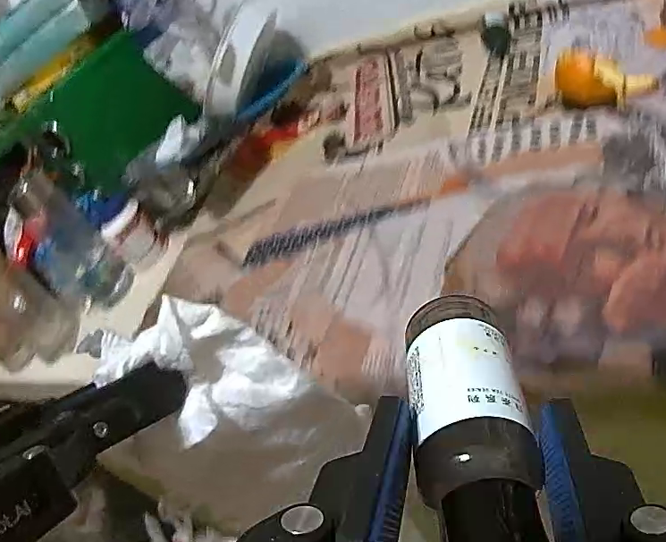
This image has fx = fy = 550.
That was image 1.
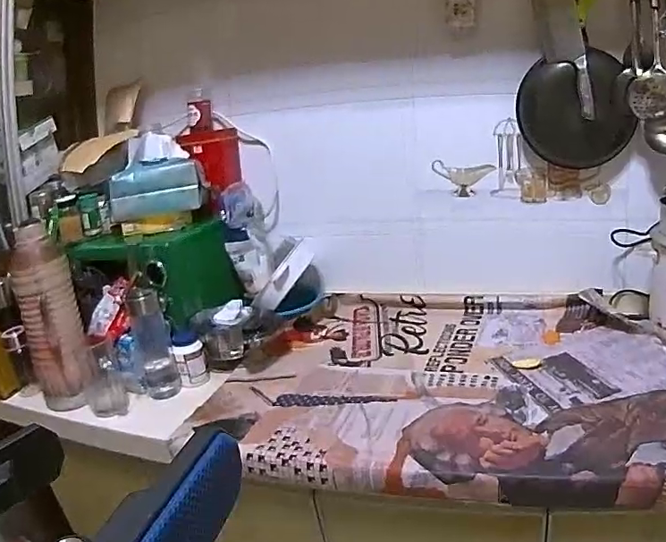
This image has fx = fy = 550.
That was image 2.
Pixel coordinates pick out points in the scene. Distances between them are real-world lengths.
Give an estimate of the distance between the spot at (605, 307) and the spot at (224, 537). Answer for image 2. About 0.821m apart.
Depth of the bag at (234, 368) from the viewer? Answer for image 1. Close to 0.173m.
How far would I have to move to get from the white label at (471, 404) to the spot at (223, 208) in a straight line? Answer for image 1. That's roughly 0.597m.
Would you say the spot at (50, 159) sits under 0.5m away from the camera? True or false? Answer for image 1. False
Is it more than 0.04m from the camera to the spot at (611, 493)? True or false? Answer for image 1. True
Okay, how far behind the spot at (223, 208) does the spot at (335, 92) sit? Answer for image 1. Estimated 0.101m.
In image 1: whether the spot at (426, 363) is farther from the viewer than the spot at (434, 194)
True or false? False
